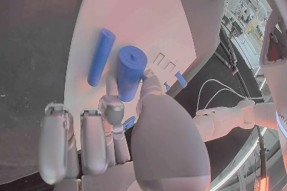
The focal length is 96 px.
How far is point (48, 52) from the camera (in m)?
0.061
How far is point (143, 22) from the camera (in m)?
0.093
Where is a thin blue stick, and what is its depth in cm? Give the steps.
Pixel: (101, 56)
Opposite edges: (91, 86), (109, 30)
Apparent size = √((109 - 91)² + (86 - 30)²) = 59 px
Actual size ≈ 5.3 cm
Depth = focal length · actual size / apparent size = 96 · 5.3 / 59 = 8.6 cm
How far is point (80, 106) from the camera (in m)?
0.140
